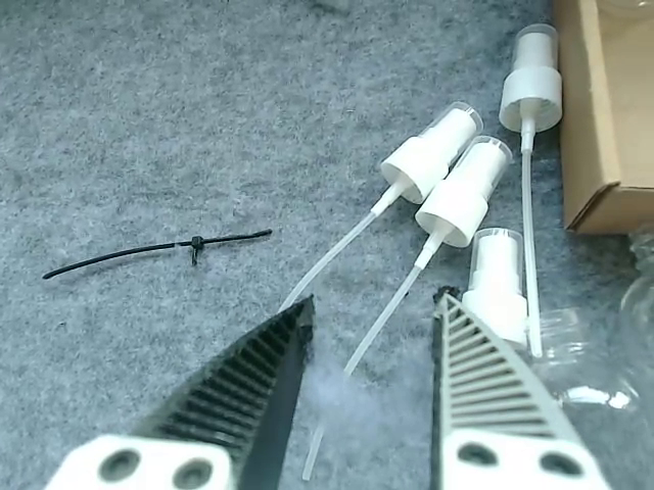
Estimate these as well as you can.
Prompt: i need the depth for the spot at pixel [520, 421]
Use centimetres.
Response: The spot at pixel [520, 421] sits about 8.2 cm away.

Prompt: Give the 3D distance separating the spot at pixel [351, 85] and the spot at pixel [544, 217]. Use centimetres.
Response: I'd say 10.6 cm.

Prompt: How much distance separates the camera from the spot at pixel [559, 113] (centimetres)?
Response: 18.0 cm or so.

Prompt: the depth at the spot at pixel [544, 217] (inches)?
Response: Around 7.2 in.

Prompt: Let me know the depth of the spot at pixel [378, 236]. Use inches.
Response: I'd estimate 7.6 in.

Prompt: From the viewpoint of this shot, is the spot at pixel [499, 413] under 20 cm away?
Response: yep

